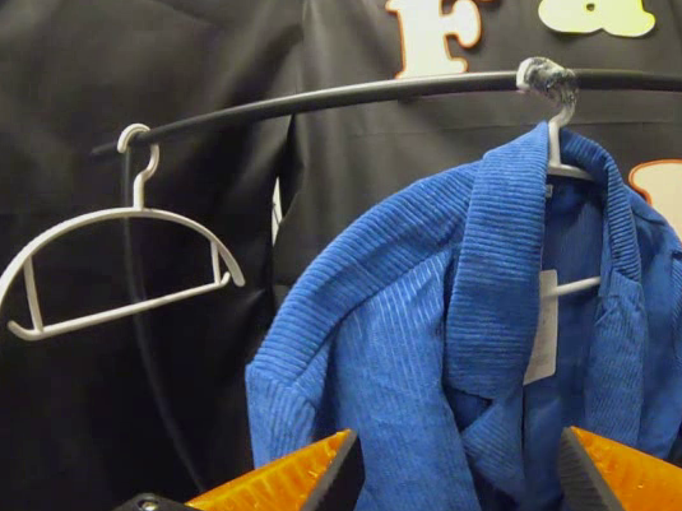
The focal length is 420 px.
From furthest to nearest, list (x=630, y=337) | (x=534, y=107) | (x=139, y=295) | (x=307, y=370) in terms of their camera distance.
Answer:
1. (x=534, y=107)
2. (x=139, y=295)
3. (x=630, y=337)
4. (x=307, y=370)

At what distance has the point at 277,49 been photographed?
849 millimetres

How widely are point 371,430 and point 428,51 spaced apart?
83.3 cm

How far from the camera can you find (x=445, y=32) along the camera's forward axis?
728mm

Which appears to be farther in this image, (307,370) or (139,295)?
(139,295)

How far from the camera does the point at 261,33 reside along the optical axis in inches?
31.38

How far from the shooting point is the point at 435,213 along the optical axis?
200mm

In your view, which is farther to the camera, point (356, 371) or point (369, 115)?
point (369, 115)

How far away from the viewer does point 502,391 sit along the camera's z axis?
0.202 metres

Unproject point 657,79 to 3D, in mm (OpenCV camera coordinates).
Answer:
(220, -154, 206)

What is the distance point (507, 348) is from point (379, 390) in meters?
0.075

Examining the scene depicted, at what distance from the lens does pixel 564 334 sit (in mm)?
266

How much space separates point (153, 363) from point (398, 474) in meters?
0.297

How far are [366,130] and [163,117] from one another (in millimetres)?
425

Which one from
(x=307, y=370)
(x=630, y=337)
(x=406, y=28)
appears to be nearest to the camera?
(x=307, y=370)

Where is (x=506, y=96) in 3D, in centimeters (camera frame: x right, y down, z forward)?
(29.4, -34.6, 66.7)

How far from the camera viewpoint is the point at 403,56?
783mm

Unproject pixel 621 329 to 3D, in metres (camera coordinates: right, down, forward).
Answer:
(0.192, 0.061, 0.231)

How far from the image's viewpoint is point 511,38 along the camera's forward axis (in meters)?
0.651

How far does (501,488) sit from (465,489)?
0.068 m

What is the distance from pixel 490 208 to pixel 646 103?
24.10 inches

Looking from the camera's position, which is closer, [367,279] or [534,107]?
[367,279]

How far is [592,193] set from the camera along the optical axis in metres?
0.259
